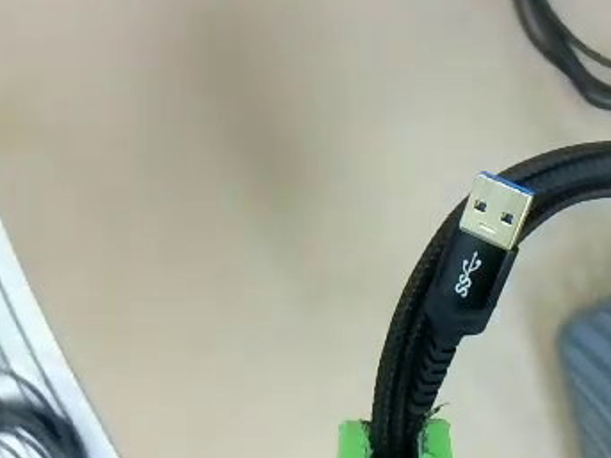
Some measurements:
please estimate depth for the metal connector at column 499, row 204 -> 4.9 inches, roughly.
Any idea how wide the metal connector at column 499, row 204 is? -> I'd estimate 0.5 inches.
